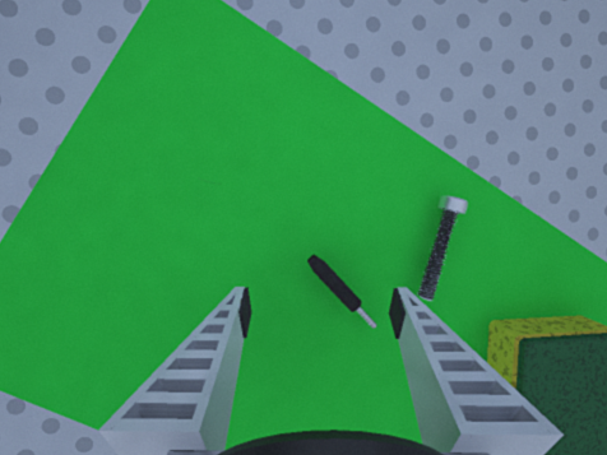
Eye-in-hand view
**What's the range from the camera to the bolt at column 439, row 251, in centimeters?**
It's 17.4 cm away.

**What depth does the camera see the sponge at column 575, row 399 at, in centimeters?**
About 18.0 cm from the camera.

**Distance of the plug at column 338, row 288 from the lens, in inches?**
Looks like 6.7 in.

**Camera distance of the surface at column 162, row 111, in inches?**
That's 6.0 in.

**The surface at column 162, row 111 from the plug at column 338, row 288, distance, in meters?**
~0.138 m

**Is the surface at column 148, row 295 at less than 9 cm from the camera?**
Nope.

